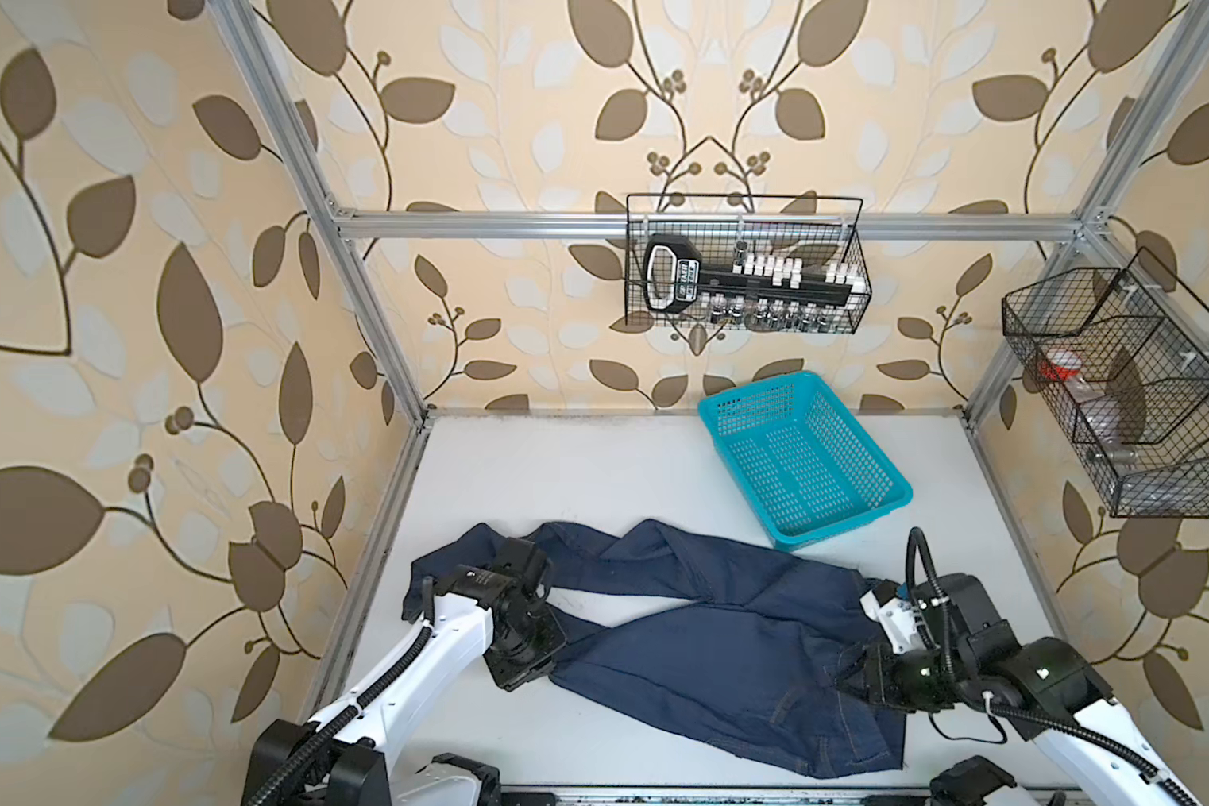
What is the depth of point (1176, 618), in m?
0.787
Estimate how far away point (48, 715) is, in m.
0.529
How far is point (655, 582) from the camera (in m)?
0.972
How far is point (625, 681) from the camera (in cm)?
84.3
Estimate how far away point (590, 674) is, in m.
0.844
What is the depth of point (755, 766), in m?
0.805
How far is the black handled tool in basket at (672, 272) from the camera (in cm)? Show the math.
Real size ≈ 11.9 cm
Edge pixels: (672, 232), (672, 313)
Size in pixels = 313 − 232 = 81 px
Focal length ≈ 580 px
Depth = focal length × real size / size in pixels = 580 × 11.9 / 81 = 85.2 cm
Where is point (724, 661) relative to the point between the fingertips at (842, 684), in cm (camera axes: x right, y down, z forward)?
-13.7, 0.9, 11.7
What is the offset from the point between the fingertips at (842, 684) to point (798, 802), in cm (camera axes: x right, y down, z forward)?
-4.5, 17.3, 4.2
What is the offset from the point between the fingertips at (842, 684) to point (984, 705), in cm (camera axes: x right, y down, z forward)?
6.5, -5.7, -20.7
